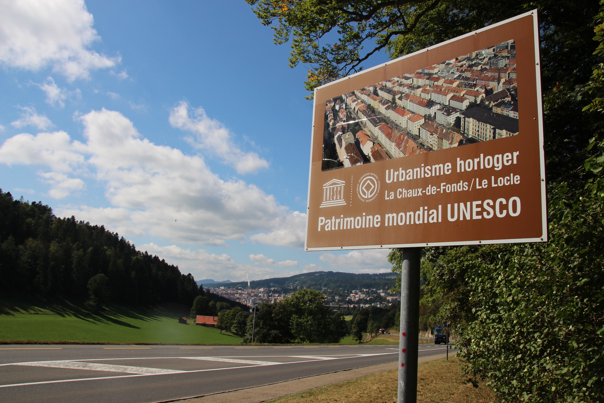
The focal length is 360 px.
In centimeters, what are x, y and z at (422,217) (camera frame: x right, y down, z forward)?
(105, 14, 318)

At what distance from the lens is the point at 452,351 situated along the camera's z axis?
3025 centimetres

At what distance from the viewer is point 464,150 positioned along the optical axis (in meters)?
3.06

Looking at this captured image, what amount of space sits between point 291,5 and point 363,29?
2289 millimetres

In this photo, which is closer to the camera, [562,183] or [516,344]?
[562,183]

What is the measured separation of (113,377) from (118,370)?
0.98m

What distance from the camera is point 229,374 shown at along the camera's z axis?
1087cm

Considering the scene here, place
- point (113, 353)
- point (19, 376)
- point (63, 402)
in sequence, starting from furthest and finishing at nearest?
point (113, 353) > point (19, 376) > point (63, 402)

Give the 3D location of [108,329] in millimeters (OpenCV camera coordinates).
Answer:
(-34450, 22705, 64562)

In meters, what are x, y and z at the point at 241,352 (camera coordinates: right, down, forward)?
(-3.11, 7.75, 18.61)

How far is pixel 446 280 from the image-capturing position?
10094 mm

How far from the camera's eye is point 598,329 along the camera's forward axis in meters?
3.05

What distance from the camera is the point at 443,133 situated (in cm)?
326

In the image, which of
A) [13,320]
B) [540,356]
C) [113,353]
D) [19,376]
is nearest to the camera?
[540,356]

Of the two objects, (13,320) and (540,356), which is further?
(13,320)

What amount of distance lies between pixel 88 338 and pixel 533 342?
58344mm

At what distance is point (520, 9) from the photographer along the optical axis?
8648 mm

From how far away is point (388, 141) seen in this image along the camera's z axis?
3.64 metres

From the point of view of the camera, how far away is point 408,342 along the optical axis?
2.83m

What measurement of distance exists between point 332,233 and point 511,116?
6.33 ft

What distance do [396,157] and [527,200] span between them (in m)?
1.20

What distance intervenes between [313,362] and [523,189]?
15703mm

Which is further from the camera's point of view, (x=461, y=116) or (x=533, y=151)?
(x=461, y=116)
